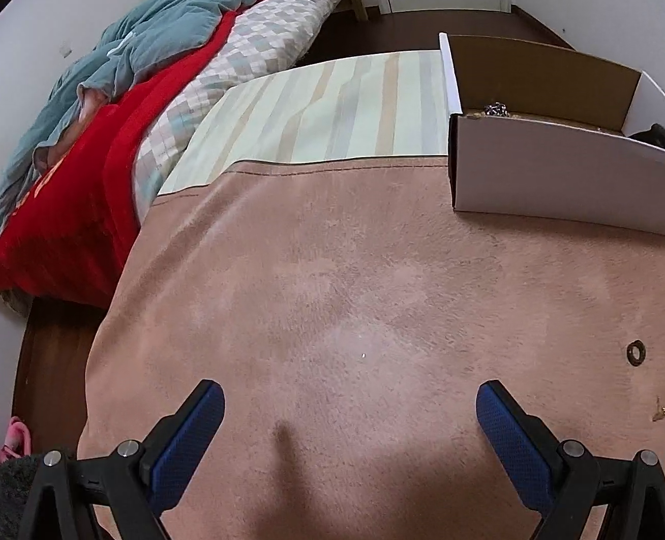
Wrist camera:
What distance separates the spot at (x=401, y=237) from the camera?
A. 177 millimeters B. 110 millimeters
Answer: A. 177 millimeters
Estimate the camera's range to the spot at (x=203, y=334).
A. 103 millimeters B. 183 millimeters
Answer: B. 183 millimeters
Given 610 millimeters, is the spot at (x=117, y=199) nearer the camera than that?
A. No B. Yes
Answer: B. Yes
